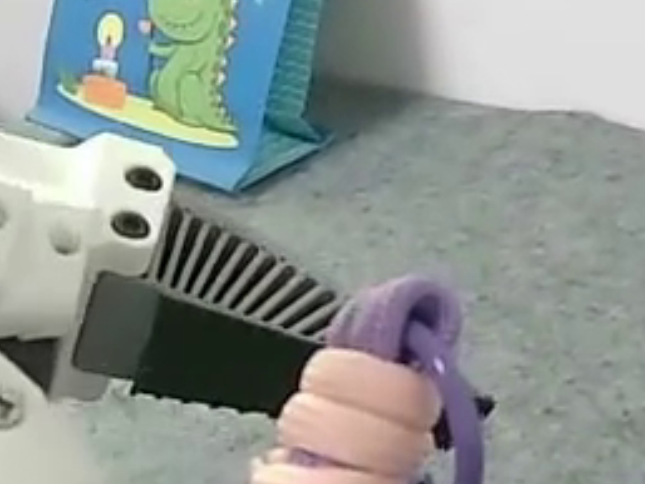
> From this vantage point, how far off is pixel (400,171) (centimeters)? Number only.
62.3
> Camera-to-pixel (319,121) range (centimeters)? Number only.
69.7
> how much deeper in the frame is pixel (563,63) than pixel (227,475)
(in centimeters) Number only.
18.6
> Find the depth of pixel (525,410). (in centimeters) Number only.
43.7
> quick check: pixel (638,482) or pixel (591,38) closer to cam?
pixel (638,482)
> Work out how far pixel (638,482) is from pixel (525,410). (in centimeters) Number only.
6.0
> In the actual world, pixel (591,38) is how far from pixel (400,171) (centimeters)? Number only.
12.4
